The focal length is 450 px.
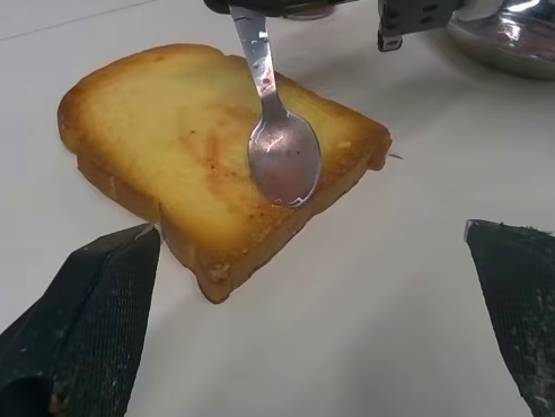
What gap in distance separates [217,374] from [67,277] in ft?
0.265

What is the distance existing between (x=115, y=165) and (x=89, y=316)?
0.118 meters

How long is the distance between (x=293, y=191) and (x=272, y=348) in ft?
0.187

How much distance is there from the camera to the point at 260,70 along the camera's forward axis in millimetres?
176

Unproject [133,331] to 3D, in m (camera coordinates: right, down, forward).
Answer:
(-0.027, 0.023, 0.085)

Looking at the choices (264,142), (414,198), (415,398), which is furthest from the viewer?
(414,198)

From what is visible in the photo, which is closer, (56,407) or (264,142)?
(56,407)

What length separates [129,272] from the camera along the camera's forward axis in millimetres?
84

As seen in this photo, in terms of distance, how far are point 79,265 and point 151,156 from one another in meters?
0.111

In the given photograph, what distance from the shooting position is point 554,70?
259 millimetres

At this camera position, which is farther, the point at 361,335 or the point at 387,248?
the point at 387,248

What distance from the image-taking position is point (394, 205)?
0.643 ft

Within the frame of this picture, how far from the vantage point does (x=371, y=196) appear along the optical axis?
0.199m

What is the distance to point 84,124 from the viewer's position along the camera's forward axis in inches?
7.55

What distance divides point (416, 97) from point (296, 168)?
0.124m

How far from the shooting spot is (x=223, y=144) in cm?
18.7

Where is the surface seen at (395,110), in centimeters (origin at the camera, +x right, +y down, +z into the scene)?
(6.5, -5.4, 24.6)

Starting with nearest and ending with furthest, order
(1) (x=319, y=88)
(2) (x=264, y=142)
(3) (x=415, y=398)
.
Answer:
(3) (x=415, y=398), (2) (x=264, y=142), (1) (x=319, y=88)

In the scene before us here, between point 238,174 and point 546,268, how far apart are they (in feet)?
0.396

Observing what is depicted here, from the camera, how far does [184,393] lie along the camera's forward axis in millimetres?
135

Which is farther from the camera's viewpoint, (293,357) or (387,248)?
(387,248)

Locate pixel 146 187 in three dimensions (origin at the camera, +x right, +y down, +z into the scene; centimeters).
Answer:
(-4.9, -0.8, 16.8)

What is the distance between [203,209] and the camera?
16.2 centimetres
